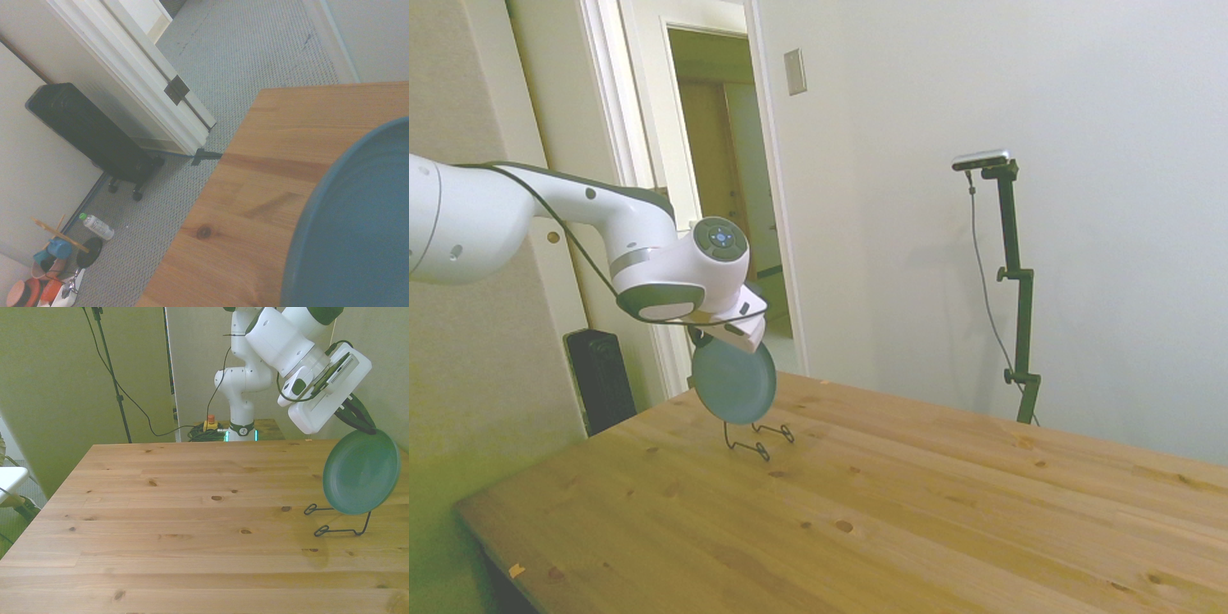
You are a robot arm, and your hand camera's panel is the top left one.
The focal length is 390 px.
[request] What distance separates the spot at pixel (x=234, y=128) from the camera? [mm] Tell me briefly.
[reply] From the lens, the spot at pixel (x=234, y=128) is about 1925 millimetres away.
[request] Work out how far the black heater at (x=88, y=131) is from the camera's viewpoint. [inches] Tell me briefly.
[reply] The camera is separated from the black heater at (x=88, y=131) by 68.7 inches.
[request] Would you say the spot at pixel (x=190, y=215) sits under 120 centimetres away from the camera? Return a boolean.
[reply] True
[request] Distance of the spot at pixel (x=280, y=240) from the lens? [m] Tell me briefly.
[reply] The spot at pixel (x=280, y=240) sits 0.444 metres from the camera.
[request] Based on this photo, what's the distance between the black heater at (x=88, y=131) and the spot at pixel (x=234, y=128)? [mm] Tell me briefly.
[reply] From the black heater at (x=88, y=131) to the spot at pixel (x=234, y=128) it is 694 millimetres.
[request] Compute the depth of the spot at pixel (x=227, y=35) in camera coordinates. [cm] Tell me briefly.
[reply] Seen from the camera, the spot at pixel (x=227, y=35) lies at a depth of 263.3 centimetres.
